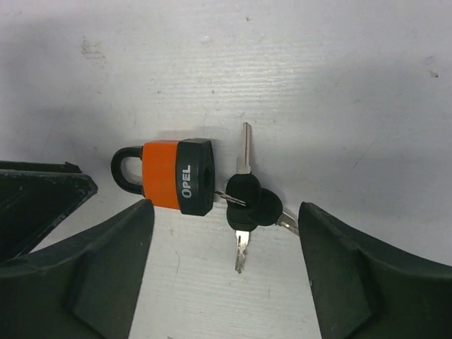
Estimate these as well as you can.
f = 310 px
does the gripper need to shift right to line up with the padlock
Answer yes or no.
=> No.
The padlock: how far in front of the fingers, along the direction the hand points? I need it in cm. A rough figure will do. Tell me briefly.
=> 3 cm along the approach axis.
